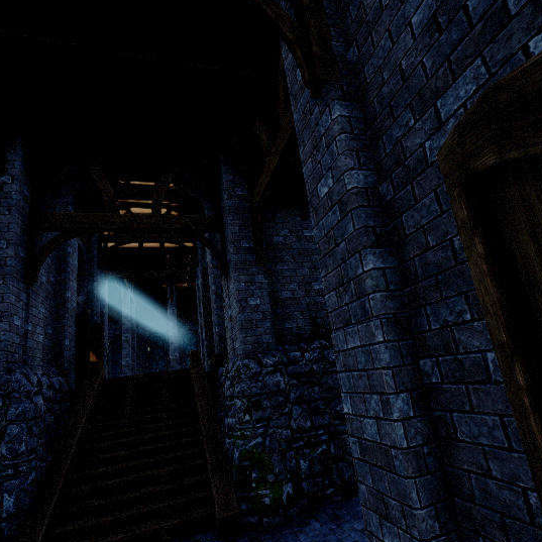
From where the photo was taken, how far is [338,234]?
300 cm

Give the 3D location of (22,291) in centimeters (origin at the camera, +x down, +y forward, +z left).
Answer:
(45, 701, 526)

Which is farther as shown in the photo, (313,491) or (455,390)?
(313,491)

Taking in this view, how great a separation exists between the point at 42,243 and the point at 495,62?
9.56 metres

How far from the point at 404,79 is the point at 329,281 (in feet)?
5.80

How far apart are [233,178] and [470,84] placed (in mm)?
7177

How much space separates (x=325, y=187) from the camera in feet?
10.6

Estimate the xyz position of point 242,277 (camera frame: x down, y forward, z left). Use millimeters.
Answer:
(167, 7864, 669)

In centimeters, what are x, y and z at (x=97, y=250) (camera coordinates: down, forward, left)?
(-87, 1494, 784)

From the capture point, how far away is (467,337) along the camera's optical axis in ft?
6.65

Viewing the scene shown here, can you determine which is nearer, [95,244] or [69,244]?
[69,244]

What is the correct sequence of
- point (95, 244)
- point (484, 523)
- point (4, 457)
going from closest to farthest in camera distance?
point (484, 523), point (4, 457), point (95, 244)

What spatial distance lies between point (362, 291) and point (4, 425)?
6598 millimetres

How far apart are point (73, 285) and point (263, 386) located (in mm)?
7713

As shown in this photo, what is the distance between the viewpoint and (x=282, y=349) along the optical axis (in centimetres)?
758

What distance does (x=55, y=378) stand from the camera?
8.12 metres

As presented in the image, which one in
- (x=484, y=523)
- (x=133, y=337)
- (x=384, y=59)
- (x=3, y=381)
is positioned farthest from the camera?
(x=133, y=337)

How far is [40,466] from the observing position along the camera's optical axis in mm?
6090

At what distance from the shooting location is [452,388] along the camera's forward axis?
2.14m

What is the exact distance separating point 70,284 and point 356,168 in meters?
10.5

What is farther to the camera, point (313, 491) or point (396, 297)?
point (313, 491)

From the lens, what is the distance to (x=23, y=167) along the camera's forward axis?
7.51 metres

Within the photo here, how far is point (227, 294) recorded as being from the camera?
8.69 meters
